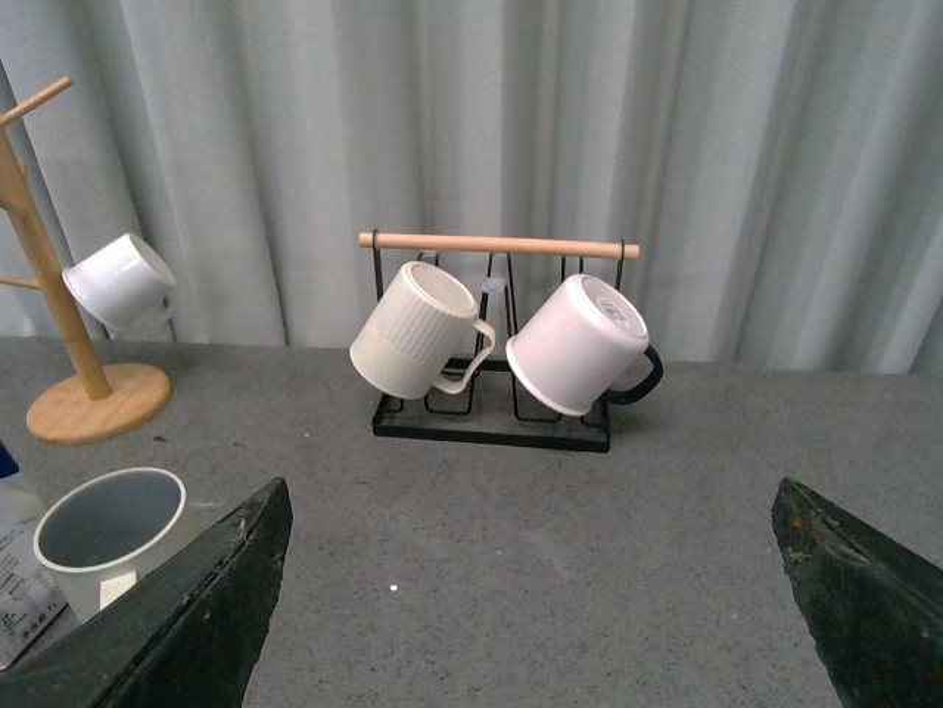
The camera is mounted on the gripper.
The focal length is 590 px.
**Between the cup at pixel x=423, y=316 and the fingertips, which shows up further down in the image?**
the fingertips

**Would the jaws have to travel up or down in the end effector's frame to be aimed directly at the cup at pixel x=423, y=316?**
down

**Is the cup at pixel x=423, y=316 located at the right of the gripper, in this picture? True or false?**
false

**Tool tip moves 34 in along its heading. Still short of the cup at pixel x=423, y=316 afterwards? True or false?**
false

